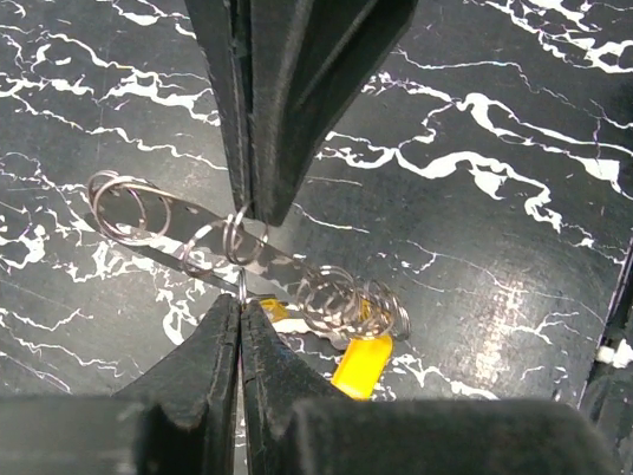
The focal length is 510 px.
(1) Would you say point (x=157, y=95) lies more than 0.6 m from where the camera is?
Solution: nope
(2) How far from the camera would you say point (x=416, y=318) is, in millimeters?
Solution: 286
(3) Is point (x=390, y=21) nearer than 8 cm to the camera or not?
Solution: nope
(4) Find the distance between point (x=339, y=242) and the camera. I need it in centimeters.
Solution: 30.0
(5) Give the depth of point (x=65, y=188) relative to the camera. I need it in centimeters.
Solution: 31.6
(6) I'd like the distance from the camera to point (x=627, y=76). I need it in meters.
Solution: 0.329
